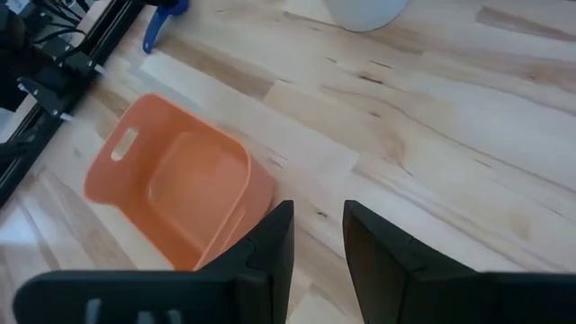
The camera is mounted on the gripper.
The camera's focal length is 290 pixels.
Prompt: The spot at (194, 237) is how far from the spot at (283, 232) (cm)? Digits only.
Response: 30.2

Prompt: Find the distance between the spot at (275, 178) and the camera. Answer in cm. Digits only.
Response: 33.5

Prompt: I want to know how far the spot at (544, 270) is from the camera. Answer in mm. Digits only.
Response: 218

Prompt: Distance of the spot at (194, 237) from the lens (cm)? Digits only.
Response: 34.8

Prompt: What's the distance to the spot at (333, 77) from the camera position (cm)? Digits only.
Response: 35.0

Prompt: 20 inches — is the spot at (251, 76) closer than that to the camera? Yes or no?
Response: yes

